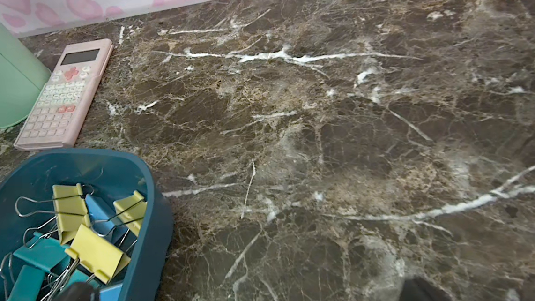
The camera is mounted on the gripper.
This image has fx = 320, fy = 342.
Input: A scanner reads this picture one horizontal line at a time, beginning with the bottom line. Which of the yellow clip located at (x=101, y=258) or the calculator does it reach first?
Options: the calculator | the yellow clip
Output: the yellow clip
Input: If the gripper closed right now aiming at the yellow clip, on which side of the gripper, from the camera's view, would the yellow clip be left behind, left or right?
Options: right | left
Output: left
